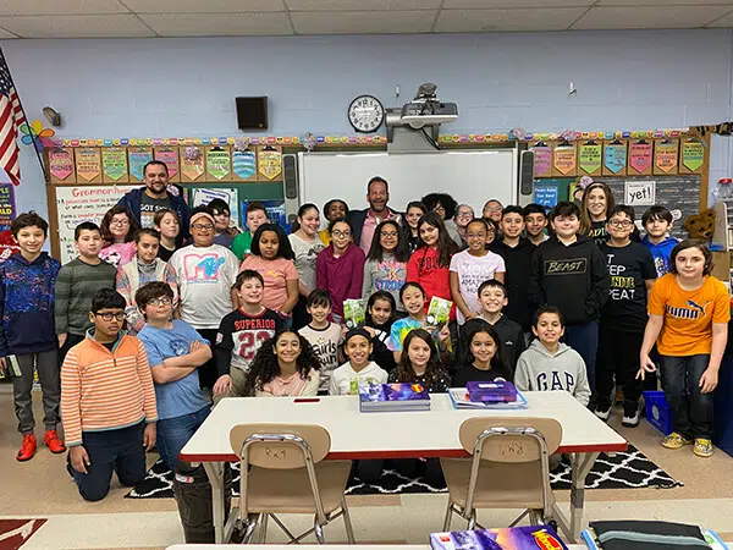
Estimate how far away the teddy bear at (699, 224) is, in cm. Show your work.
Edge pixels: (705, 208), (705, 241)
Real size ≈ 29.4 cm
Size in the image = 241 − 208 = 33 px
Focal length ≈ 580 px
Distance from the camera = focal length × real size ÷ size in the image = 580 × 29.4 ÷ 33 = 516.7 cm
